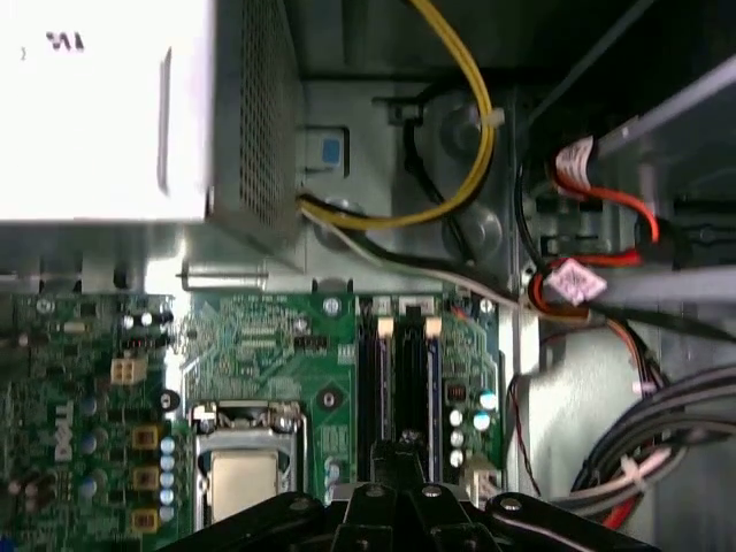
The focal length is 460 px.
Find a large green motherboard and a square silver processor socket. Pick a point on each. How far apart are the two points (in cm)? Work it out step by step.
Large green motherboard: at (142, 401), depth ≈ 20.8 cm
Square silver processor socket: at (244, 476), depth ≈ 20.3 cm
Gap across the image ≈ 5.8 cm
Depth gap = 20.8 - 20.3 = 0.5 cm
Total distance = √(gap across the image² + depth gap²) = √(5.8² + 0.5²) = 5.8 cm
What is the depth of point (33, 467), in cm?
20.5
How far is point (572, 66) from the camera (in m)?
0.209
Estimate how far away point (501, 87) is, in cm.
22.8
